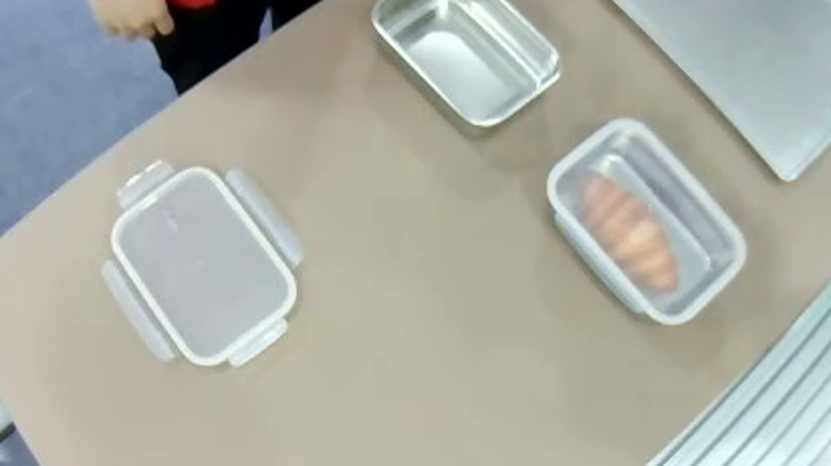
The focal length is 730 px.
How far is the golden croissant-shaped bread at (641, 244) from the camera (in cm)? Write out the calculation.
Physical size ≈ 13.7 cm
Endpoints: (585, 183), (676, 282)
Size in the image = √((676 − 585)² + (282 − 183)²) = 134 px
Distance = focal length × physical size / size in the image = 730 × 13.7 / 134 = 74.6 cm
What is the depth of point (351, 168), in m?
0.73
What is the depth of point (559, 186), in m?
0.72
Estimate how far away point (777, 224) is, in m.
0.73
